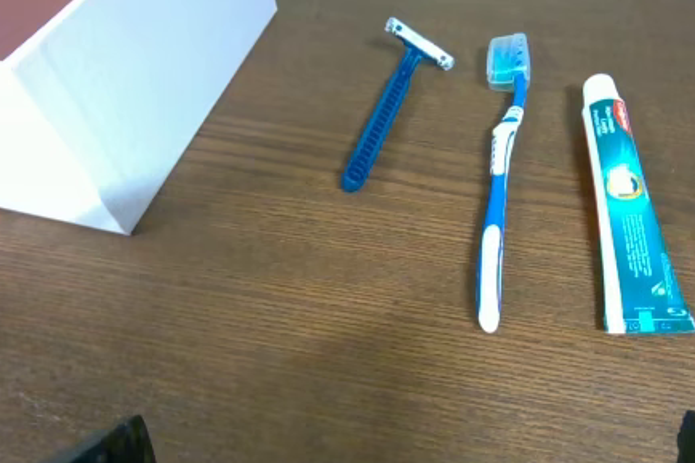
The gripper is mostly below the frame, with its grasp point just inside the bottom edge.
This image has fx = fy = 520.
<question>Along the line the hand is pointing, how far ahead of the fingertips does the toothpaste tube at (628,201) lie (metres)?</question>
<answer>Roughly 0.150 metres.</answer>
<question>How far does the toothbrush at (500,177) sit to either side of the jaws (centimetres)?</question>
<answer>Probably 4.5 centimetres to the right.</answer>
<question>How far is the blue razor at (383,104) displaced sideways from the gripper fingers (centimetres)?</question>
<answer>It's 1.2 centimetres to the left.</answer>
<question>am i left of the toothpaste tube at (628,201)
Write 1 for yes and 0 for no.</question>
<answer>1</answer>
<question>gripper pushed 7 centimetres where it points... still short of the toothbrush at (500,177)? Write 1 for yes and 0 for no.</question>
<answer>1</answer>
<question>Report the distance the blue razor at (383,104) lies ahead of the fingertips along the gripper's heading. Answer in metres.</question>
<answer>0.217 metres or so.</answer>
